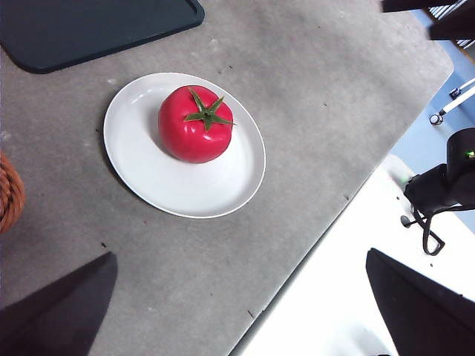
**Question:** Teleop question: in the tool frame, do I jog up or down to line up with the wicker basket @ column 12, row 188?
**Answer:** down

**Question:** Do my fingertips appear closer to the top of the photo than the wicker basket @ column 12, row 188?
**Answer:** no

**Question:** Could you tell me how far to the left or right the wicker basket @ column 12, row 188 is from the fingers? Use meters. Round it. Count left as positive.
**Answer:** 0.17

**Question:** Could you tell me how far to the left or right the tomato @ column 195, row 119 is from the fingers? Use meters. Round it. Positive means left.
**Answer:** 0.05

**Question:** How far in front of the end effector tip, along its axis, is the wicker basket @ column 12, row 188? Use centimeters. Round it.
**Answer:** 12

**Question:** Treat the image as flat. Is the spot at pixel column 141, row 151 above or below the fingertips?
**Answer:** above

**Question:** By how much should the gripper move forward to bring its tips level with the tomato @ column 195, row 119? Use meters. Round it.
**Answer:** 0.24

